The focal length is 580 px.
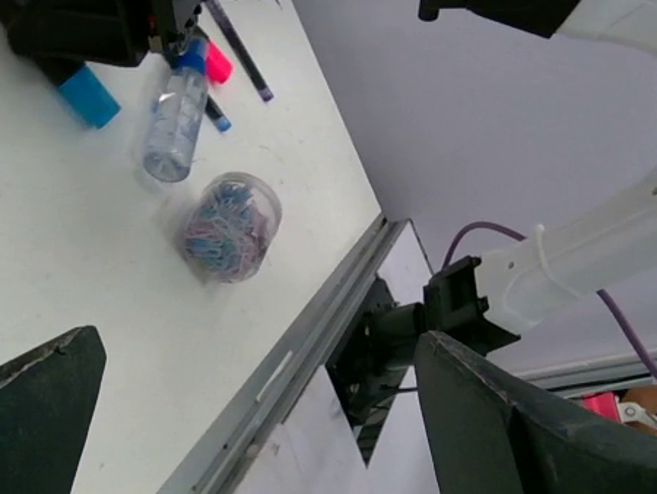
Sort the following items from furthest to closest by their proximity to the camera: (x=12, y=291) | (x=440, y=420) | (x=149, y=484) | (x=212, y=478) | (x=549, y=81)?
(x=549, y=81) > (x=212, y=478) > (x=149, y=484) > (x=12, y=291) > (x=440, y=420)

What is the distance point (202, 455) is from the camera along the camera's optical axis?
34.8 cm

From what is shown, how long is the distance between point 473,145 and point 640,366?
36.9 centimetres

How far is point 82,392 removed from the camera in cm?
13.1

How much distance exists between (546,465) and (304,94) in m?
0.62

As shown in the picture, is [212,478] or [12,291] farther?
[212,478]

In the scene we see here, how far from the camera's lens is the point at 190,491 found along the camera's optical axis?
1.088 feet

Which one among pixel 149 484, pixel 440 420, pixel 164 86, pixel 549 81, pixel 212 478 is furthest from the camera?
pixel 549 81

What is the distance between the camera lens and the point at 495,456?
0.314 feet

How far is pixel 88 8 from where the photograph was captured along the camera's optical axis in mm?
282

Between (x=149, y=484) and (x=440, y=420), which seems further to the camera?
(x=149, y=484)

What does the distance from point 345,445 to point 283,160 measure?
10.82 inches

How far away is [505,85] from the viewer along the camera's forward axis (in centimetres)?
75.4

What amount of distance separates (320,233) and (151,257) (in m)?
0.26

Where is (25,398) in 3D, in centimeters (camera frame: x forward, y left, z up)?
(10.1, 5.7, -2.8)

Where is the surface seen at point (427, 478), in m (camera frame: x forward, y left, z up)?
(0.667, -0.114, -0.270)

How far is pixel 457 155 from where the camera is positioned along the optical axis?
80.3cm

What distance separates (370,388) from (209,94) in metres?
0.32

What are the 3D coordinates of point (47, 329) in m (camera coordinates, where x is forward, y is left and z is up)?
(0.275, 0.141, -0.041)

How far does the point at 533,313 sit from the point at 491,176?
1.137 ft

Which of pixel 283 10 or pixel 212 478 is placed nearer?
pixel 212 478

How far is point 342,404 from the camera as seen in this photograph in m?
0.53

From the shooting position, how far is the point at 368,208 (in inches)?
29.12
